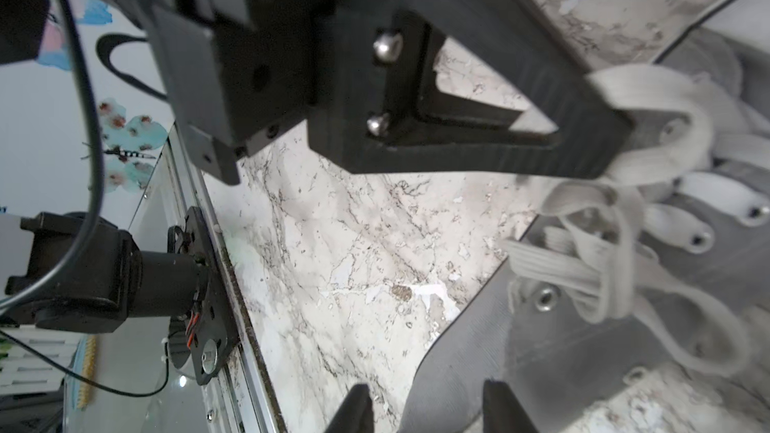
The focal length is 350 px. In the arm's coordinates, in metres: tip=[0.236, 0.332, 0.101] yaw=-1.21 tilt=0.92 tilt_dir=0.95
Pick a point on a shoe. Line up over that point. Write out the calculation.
Shoe: pixel (754, 189)
Where the gripper would land: (536, 364)
Error right in the image ≈ 0.084 m
Error up in the image ≈ 0.057 m
Image right, in the arm's axes = (cos(yaw), sin(yaw)) = (cos(-1.21), sin(-1.21)) = (0.353, -0.936)
Image up, in the arm's axes = (-sin(yaw), cos(yaw)) = (0.936, 0.353)
Move = error right × image right + error up × image up = 0.084 × (0.353, -0.936) + 0.057 × (0.936, 0.353) = (0.083, -0.059) m
Goal = tip + move = (0.236, 0.332) + (0.083, -0.059) = (0.319, 0.273) m
Distance to move = √(0.083² + (-0.059)²) = 0.102 m
Lined up to begin with (within 0.02 m)? 0.102 ≥ 0.02, so no
